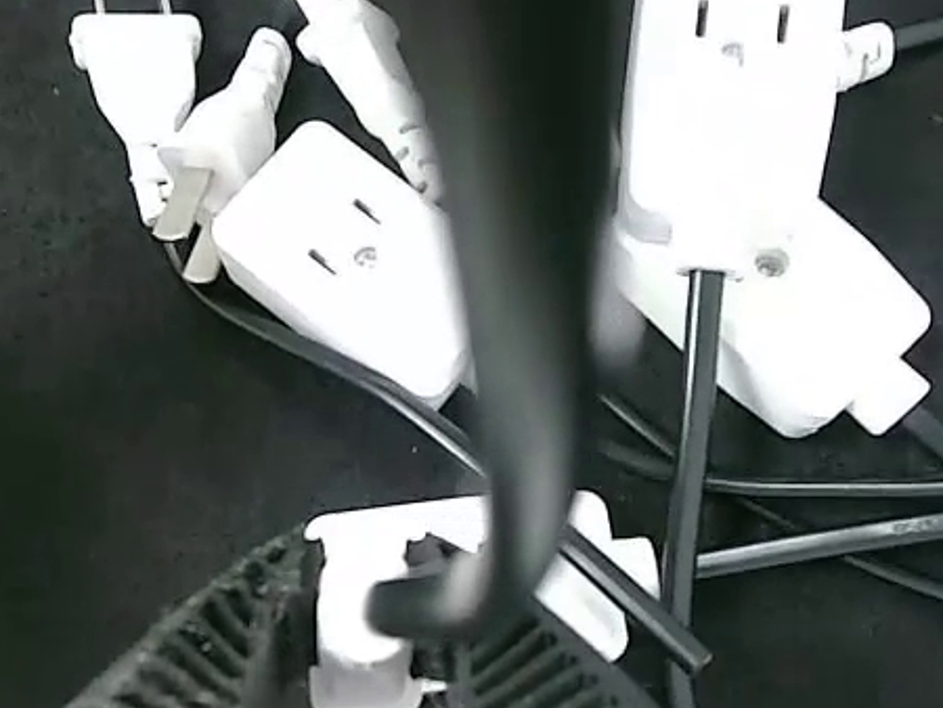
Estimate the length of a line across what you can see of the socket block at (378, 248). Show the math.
Physical span ≈ 3.1 cm
Edges: (310, 336), (420, 196)
Apparent span = √((420 − 310)² + (336 − 196)²) = 178 px
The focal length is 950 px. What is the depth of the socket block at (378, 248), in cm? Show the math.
Depth = focal length × physical span ÷ apparent span = 950 × 3.1 ÷ 178 = 16.5 cm
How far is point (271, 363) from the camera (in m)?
0.18
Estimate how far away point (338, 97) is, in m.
0.19
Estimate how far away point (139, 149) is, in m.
0.18
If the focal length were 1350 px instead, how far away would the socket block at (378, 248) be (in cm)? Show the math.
Depth = focal length × physical span ÷ apparent span = 1350 × 3.1 ÷ 178 = 23.5 cm
